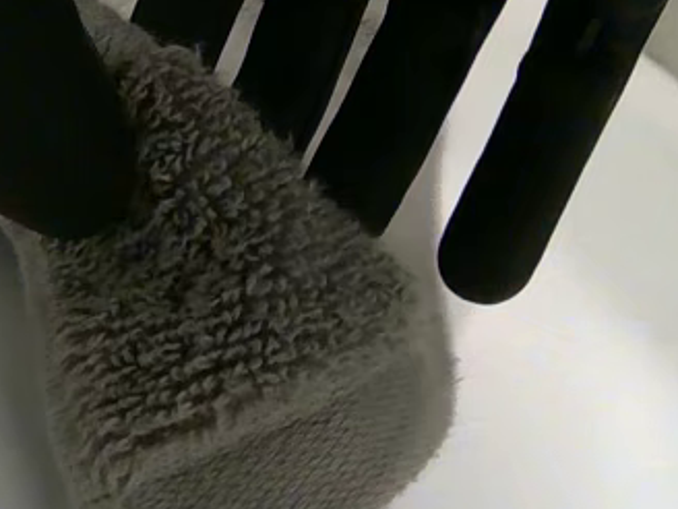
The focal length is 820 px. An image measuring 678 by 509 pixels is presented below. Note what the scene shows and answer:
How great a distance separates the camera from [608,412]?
204 millimetres

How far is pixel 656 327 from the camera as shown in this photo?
0.831ft

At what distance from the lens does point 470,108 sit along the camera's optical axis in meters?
0.31

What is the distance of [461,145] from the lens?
11.05 inches

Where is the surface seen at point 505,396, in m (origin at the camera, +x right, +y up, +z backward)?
(0.036, -0.031, -0.185)

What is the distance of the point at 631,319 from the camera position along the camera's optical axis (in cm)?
24.9

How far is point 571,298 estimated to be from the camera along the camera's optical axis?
237 mm

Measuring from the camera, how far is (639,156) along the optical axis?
0.39 m

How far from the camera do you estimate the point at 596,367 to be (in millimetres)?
217

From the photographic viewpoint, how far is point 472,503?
0.504ft

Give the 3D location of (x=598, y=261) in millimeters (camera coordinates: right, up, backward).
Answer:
(80, -2, -266)

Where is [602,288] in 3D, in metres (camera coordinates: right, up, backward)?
(0.078, -0.010, -0.254)

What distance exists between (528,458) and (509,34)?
298 millimetres
